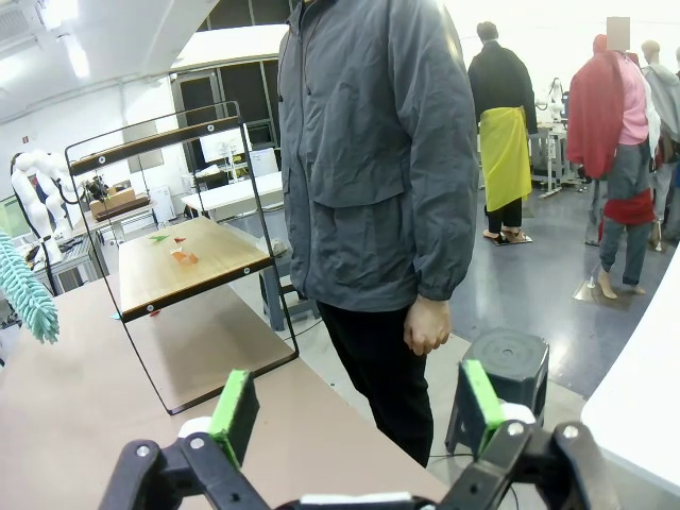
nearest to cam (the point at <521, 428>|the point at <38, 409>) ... point at <521, 428>
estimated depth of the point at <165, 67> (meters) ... 5.30
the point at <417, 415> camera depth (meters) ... 0.83
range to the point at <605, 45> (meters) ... 1.56
